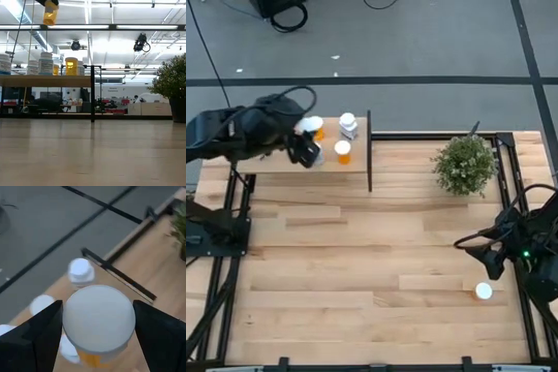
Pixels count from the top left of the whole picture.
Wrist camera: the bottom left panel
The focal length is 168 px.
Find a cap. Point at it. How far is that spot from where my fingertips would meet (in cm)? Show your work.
Where the fingertips would meet: pixel (99, 309), depth ≈ 11.0 cm
Cap: pixel (98, 312), depth ≈ 10.2 cm
Ahead = object depth - fingertip depth = 10.2 - 11.0 = -0.8 cm
Right of the fingertips ≈ -0.2 cm
Down from the fingertips ≈ 0.1 cm
Total distance = √(ahead² + right² + down²) = √((-0.8)² + (-0.2)² + 0.1²) = 0.8 cm
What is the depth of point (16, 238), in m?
2.04
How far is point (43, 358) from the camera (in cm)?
6.9
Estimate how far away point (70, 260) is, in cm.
172.5
